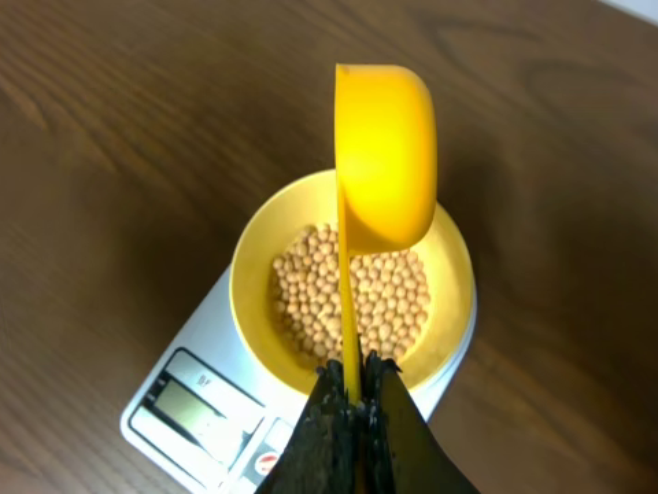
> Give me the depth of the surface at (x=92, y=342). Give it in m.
0.297
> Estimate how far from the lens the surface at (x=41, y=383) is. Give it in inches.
11.4
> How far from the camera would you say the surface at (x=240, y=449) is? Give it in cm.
25.6
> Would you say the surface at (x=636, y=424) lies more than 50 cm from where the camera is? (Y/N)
N
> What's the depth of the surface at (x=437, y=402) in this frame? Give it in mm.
276
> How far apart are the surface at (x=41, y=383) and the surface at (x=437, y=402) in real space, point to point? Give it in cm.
25.3
